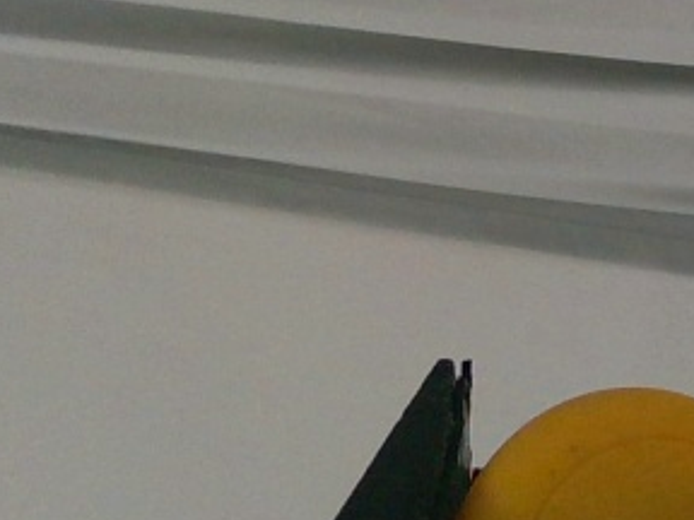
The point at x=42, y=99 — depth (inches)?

33.7 inches

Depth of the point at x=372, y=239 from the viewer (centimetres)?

90.4 centimetres

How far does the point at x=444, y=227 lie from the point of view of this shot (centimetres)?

90.1 centimetres

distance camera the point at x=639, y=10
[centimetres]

57.1 centimetres

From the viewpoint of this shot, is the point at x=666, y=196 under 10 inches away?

No

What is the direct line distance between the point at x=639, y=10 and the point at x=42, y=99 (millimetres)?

522 millimetres

